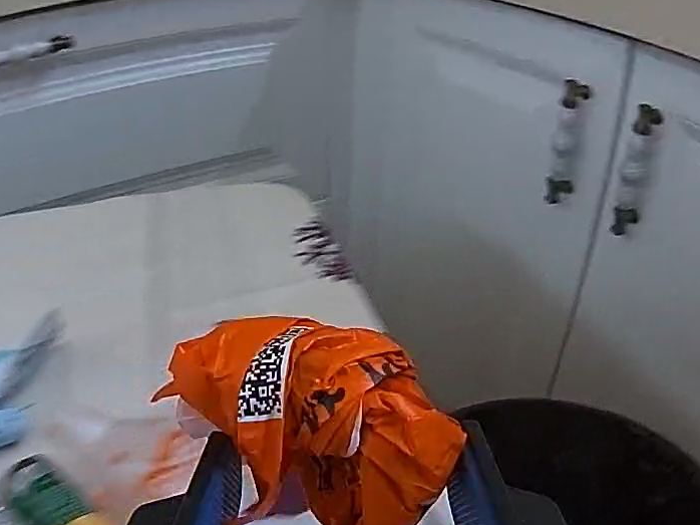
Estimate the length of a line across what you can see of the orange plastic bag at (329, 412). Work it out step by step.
Physical span: about 3.3 cm
Endpoints: (251, 471), (407, 356)
Apparent span = sqrt((407 - 251)^2 + (471 - 356)^2) = 194 px
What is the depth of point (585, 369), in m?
0.60
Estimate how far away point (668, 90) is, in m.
0.42
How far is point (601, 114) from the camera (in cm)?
48.5
